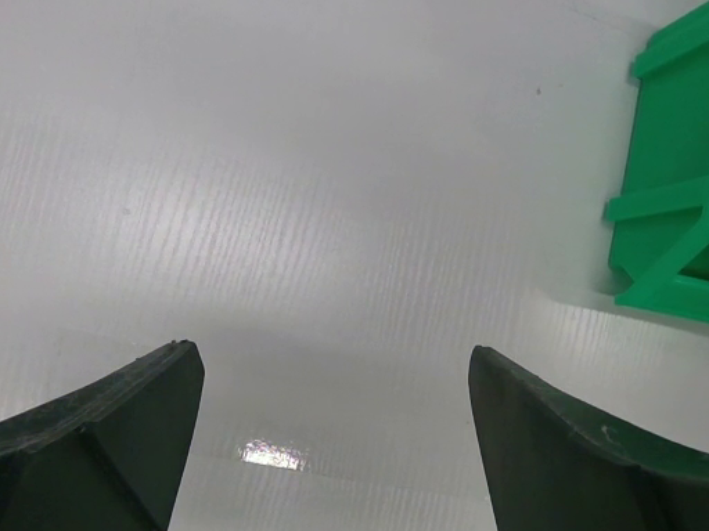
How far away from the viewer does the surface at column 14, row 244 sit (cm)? Around 25.2 centimetres
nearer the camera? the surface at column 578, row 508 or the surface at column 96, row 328 The surface at column 578, row 508
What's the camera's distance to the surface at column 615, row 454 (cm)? Around 7.3 centimetres
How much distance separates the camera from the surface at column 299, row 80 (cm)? Around 28.7 centimetres
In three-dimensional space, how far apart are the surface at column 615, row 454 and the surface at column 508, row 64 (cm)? Around 28.4 centimetres
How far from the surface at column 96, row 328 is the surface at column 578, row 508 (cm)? Around 24.1 centimetres
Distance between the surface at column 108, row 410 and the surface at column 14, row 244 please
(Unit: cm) Around 20.0 centimetres
